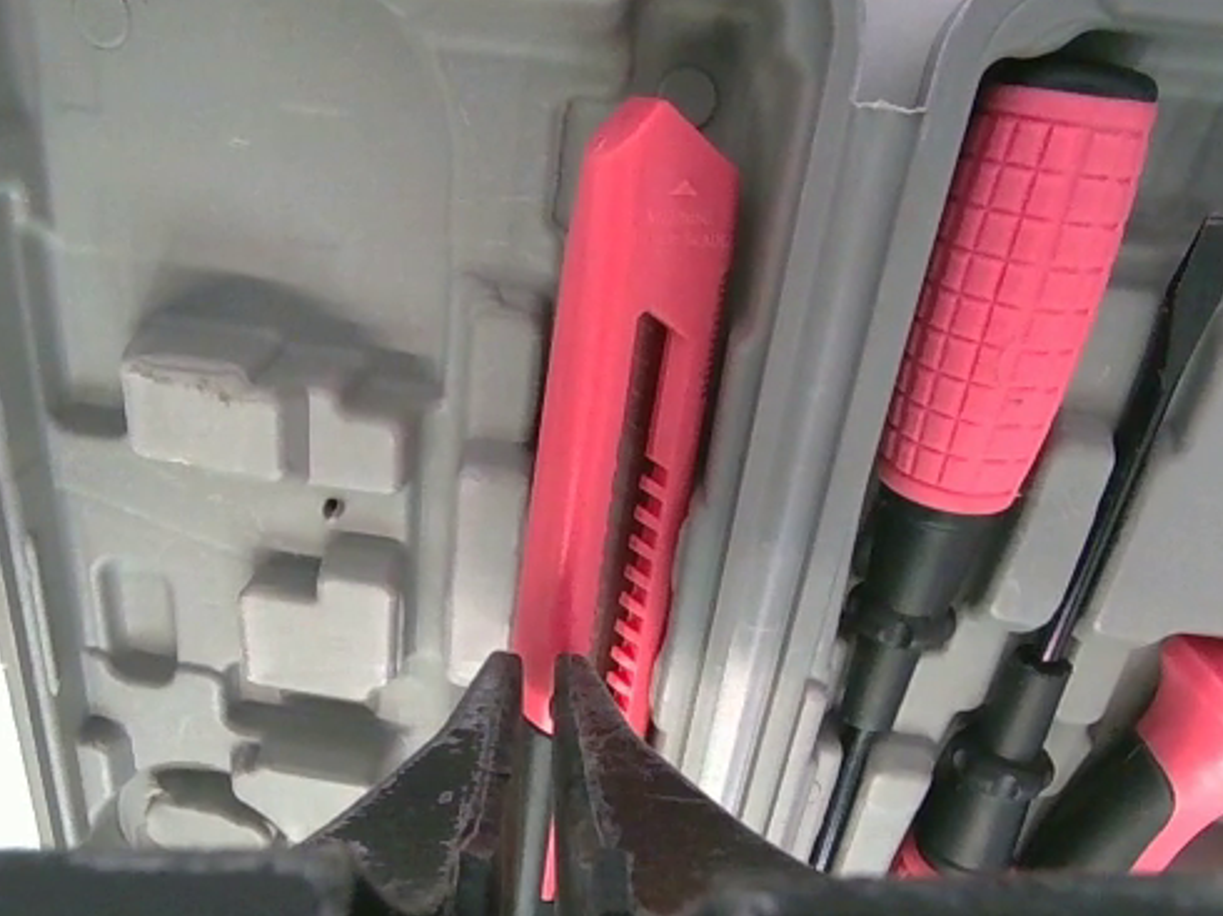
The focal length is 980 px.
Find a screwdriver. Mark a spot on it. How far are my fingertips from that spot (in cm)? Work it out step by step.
Where the fingertips would meet: pixel (533, 672), depth ≈ 14.9 cm
Screwdriver: pixel (1057, 136), depth ≈ 11.0 cm
Forward = object depth − fingertip depth = 11.0 − 14.9 = -3.9 cm
Right of the fingertips ≈ 6.0 cm
Down from the fingertips ≈ -6.6 cm
Total distance = √(forward² + right² + down²) = √((-3.9)² + 6.0² + (-6.6)²) = 9.7 cm
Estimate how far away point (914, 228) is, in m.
0.12
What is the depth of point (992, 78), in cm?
11.3
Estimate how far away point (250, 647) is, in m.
0.17
